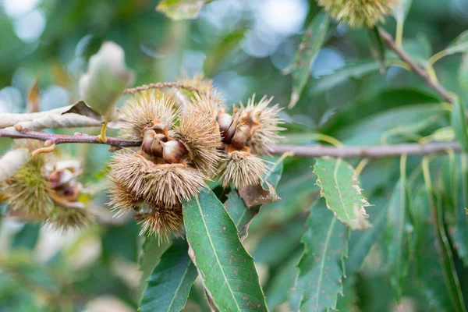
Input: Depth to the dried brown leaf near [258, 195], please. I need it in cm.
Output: 40.7 cm, roughly.
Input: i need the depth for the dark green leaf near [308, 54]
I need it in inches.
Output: About 19.5 in.
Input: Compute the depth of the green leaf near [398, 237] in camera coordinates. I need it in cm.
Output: Looks like 47.0 cm.
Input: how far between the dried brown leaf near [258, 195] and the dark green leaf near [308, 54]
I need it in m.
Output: I'd say 0.145 m.
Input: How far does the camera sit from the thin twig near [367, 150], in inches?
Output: 19.8 in from the camera.
